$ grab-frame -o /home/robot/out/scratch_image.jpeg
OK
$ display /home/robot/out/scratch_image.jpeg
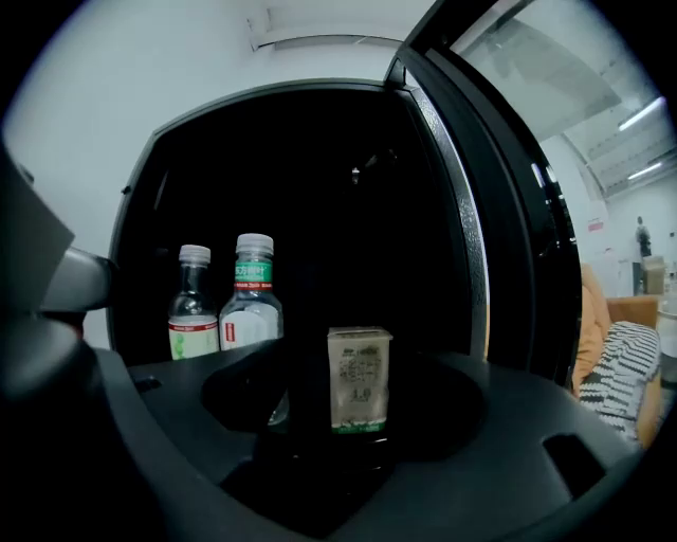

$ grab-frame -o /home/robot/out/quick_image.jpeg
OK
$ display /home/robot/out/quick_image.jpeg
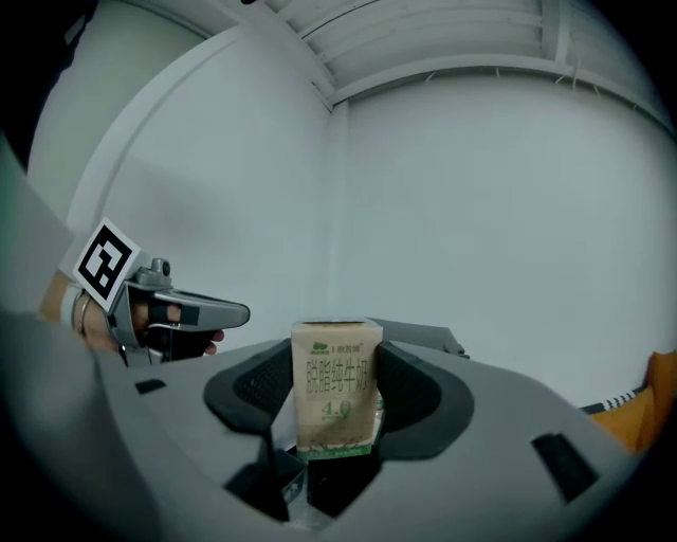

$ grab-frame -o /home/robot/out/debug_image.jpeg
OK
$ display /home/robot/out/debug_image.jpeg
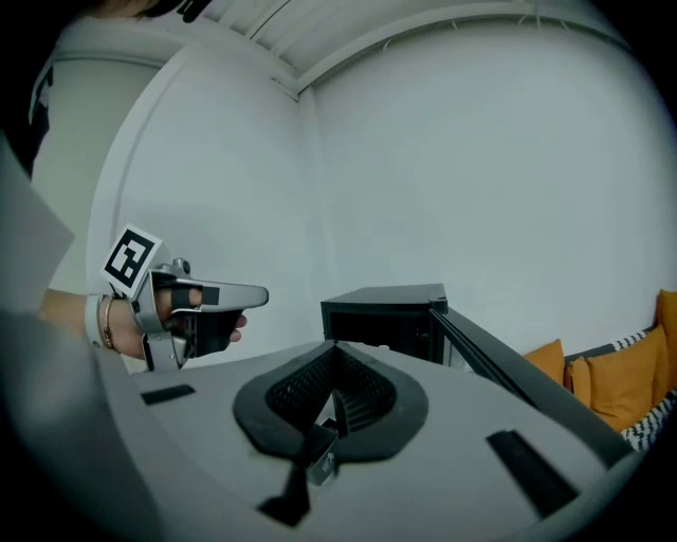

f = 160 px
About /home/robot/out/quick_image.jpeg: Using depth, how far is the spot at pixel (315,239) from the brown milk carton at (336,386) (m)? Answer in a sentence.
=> Measured point to point, the spot at pixel (315,239) and the brown milk carton at (336,386) are 0.863 meters apart.
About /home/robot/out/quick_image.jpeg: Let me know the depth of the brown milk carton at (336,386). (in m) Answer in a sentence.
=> The brown milk carton at (336,386) lies at roughly 0.079 meters from the camera.
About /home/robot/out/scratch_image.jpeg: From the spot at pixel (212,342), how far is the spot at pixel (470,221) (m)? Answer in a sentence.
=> The spot at pixel (212,342) and the spot at pixel (470,221) sit about 0.278 meters from each other.
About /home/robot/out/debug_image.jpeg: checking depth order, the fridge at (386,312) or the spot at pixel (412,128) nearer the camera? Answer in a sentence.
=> Weighing the fridge at (386,312) against the spot at pixel (412,128) for camera distance, the nearer is the fridge at (386,312).
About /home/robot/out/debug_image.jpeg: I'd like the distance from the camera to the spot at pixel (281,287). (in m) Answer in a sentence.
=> The range from the camera to the spot at pixel (281,287) is 0.803 meters.
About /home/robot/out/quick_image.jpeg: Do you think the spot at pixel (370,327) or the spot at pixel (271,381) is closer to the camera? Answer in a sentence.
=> The nearer to the camera, of the spot at pixel (370,327) and the spot at pixel (271,381), is the spot at pixel (271,381).
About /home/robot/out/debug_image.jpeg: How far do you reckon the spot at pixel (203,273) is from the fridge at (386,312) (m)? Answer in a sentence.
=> The vector from the spot at pixel (203,273) to the fridge at (386,312) has a length of 0.670 meters.
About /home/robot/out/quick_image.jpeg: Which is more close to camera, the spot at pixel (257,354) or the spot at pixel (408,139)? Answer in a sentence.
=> Comparing the spot at pixel (257,354) and the spot at pixel (408,139), the smaller distance from the camera belongs to the spot at pixel (257,354).
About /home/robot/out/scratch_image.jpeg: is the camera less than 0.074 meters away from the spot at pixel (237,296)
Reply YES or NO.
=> NO
